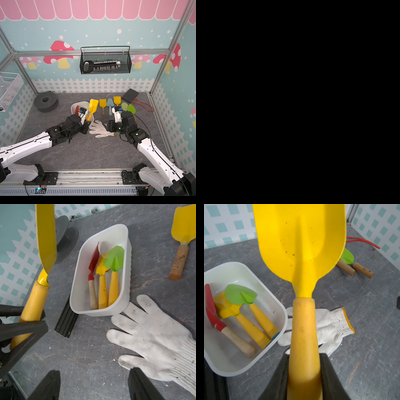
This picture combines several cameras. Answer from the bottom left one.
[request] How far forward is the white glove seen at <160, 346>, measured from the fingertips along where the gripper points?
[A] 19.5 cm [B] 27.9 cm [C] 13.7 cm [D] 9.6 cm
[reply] [C] 13.7 cm
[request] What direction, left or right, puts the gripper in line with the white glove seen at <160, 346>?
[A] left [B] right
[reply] [B] right
